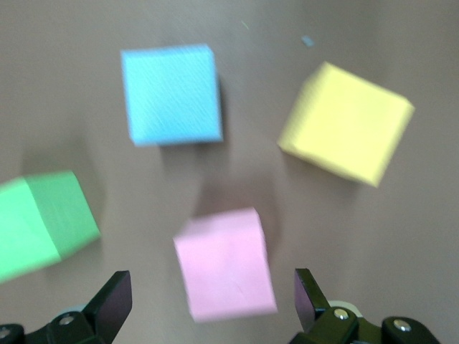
If the end effector should aim straight at the yellow block seen at (x=346, y=122), what in-plane move is needed? Answer in millimetres.
=> right by 87, up by 91
In the picture from the camera on the wrist, what's the up/down difference between the green block seen at (x=43, y=224) and the gripper's direction line? Answer in millimetres.
=> up by 17
Work out how much the end effector should move sideways and vertically to point at the blue block seen at (x=171, y=94). Answer in millimetres.
=> left by 30, up by 110
Could you tell me how far to the left or right the green block seen at (x=43, y=224) is from the fingers? Answer in millimetres.
=> left by 127
